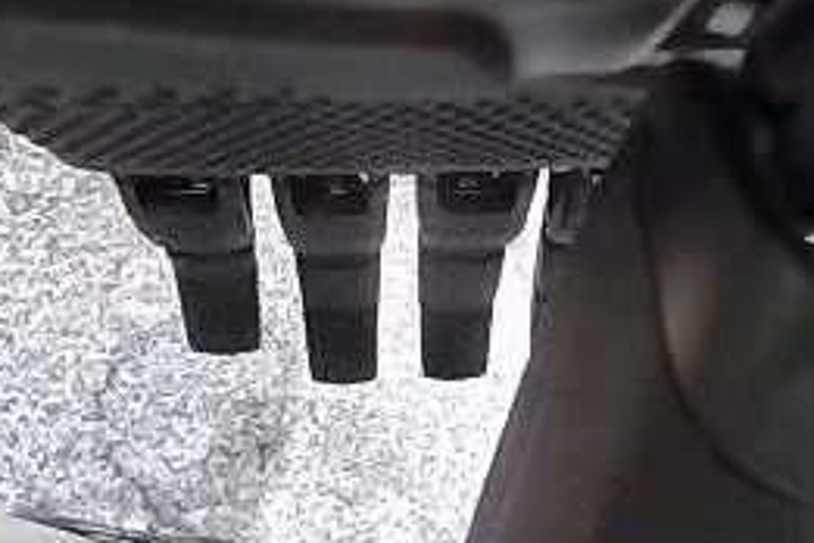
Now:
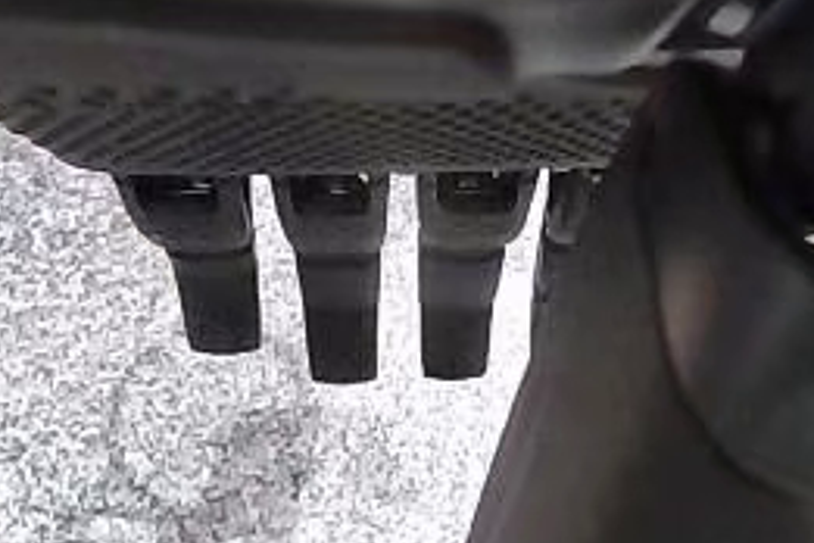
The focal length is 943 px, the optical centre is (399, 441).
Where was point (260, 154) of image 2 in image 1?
on the gripper
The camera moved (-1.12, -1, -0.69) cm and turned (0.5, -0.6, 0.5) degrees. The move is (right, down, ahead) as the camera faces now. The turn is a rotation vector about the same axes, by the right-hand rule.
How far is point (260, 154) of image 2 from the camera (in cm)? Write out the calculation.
Same point in image 1: it moves with the camera, so can't triangulate
Depth ≈ 9.4 cm
